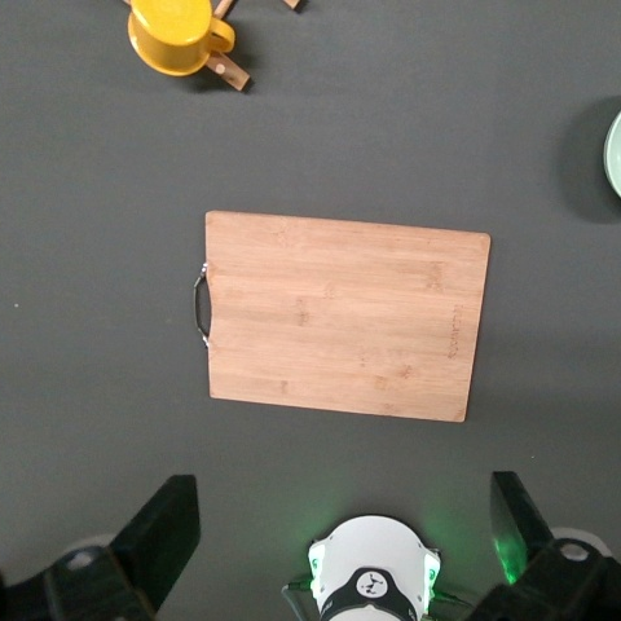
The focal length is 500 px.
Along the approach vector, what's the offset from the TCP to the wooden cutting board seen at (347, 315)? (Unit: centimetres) That'd be 44.4 cm.
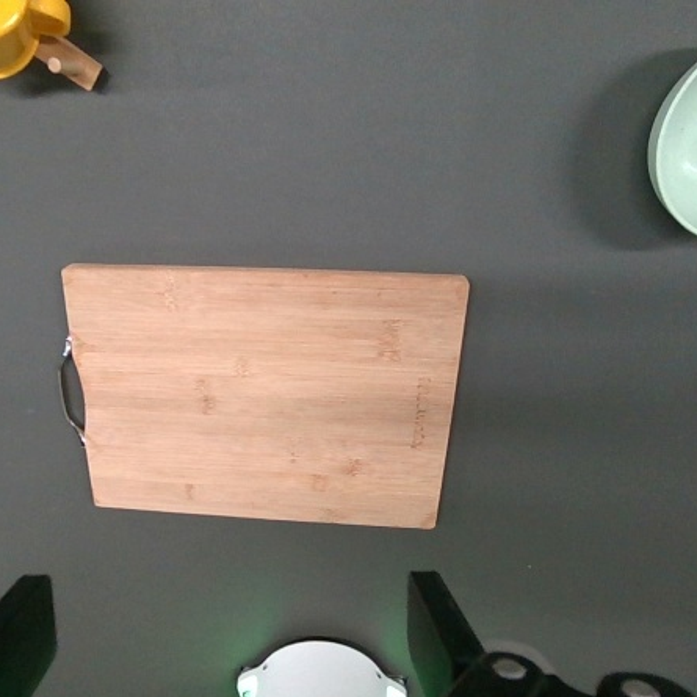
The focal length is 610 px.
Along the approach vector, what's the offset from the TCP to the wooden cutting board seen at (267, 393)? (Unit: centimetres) That'd be 36.7 cm.
